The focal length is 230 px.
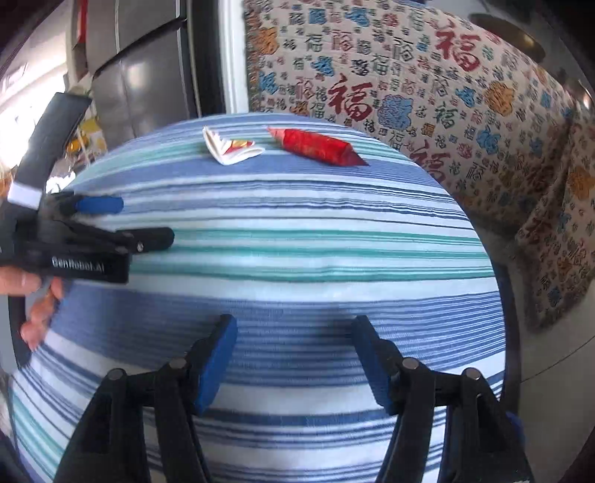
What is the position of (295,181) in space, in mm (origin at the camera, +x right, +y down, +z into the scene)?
(3, -77, 226)

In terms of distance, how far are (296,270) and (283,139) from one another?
0.611 feet

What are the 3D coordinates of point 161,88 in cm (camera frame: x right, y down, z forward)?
(-46.0, -59.5, 55.0)

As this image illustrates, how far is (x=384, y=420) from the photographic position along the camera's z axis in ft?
0.31

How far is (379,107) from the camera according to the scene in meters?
0.45

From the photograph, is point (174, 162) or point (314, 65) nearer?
point (174, 162)

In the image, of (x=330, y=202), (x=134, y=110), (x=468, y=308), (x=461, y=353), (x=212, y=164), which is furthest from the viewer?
(x=134, y=110)

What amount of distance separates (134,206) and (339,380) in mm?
248

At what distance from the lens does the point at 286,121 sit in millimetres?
358

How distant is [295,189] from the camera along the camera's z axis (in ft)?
0.71

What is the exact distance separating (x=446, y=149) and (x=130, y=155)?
70.6 cm

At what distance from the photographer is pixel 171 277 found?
14.9 centimetres

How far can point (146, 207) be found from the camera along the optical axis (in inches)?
7.89

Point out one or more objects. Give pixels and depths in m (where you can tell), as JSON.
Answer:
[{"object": "floor", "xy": [550, 357]}, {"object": "red wrapper", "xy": [316, 146], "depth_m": 0.241}]

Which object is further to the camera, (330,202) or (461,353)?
(330,202)

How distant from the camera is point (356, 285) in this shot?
0.490 feet

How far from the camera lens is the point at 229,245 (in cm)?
16.9

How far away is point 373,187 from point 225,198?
152 millimetres
